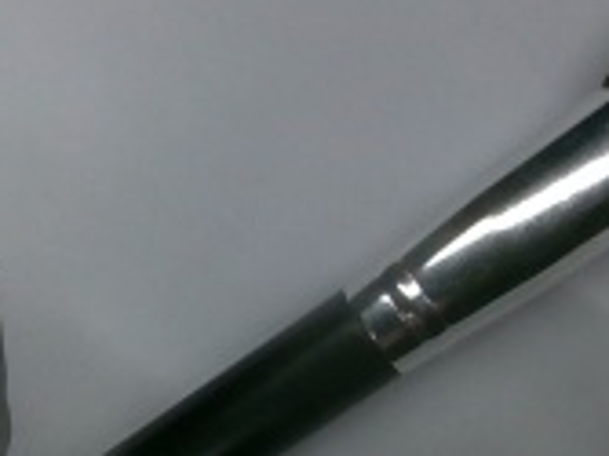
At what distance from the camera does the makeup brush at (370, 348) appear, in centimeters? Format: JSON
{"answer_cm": 12.0}
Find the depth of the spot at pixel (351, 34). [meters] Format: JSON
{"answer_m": 0.139}
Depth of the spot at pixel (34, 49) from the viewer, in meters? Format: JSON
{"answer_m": 0.147}
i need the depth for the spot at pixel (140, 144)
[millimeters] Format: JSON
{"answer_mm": 143}
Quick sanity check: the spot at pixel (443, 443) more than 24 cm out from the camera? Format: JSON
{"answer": false}
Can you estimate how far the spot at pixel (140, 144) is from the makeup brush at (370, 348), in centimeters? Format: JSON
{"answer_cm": 5.7}
